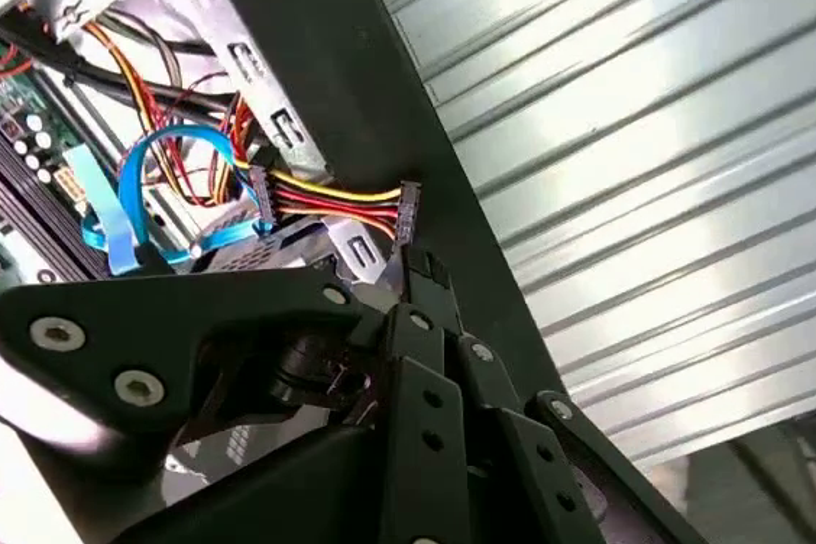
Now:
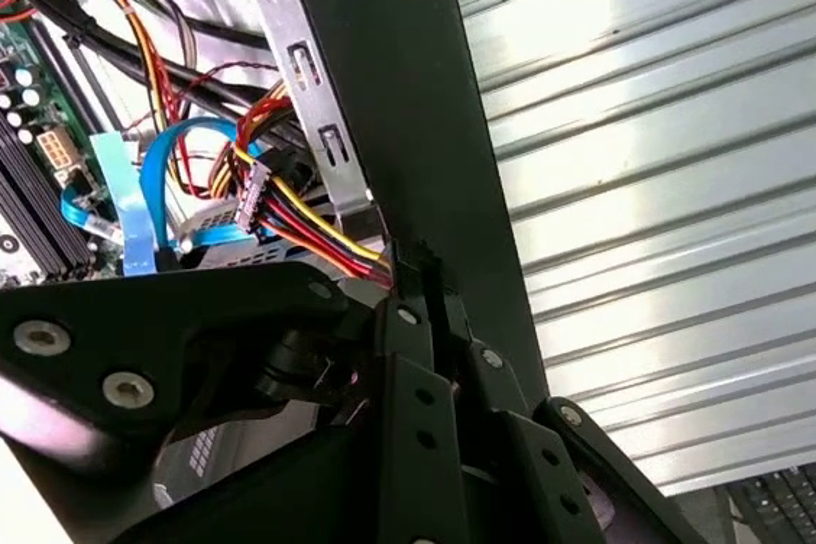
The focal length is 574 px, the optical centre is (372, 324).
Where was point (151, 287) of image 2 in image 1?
on the gripper
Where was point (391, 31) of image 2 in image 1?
[315, 13]
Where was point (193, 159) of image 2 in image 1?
[196, 173]
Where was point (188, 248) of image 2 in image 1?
[198, 253]
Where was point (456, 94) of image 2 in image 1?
[387, 61]
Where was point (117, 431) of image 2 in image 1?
on the gripper
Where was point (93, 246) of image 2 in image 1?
hidden
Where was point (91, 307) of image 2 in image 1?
on the gripper
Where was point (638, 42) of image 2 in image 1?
out of view
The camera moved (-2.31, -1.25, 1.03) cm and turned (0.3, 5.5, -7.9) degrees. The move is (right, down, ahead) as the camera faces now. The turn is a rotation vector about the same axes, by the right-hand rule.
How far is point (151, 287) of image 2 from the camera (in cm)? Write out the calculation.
Match in image 1: it moves with the camera, so can't triangulate
Depth ~ 9.0 cm
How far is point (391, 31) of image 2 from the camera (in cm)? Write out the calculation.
Match in image 1: (315, 13)
Lens distortion: small
Corrected for the turn = (315, 13) rotated by (-0.3, -5.5, 7.9) degrees = (303, 5)
Disparity in x = 303 - 391 = -88 px
Pixels from centre = 303 - 372 = -69 px
Depth = (focal length * move right - pixels from centre * move ahead) / disparity = (574 * (-2.31) - (-69) * 1.03) / (-88) = (-1325.94 - (-71.07)) / (-88) = -1254.87 / (-88) = 14.3 cm
